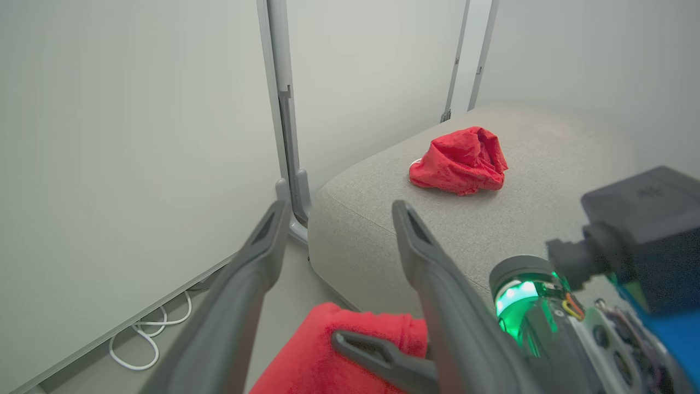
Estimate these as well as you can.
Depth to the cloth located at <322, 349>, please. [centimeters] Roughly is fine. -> 12 cm
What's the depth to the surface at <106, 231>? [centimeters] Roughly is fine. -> 50 cm
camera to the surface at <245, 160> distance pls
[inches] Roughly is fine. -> 27 in
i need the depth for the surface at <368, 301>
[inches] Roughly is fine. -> 21 in
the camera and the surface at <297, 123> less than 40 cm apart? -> no
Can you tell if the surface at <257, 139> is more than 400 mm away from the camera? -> yes
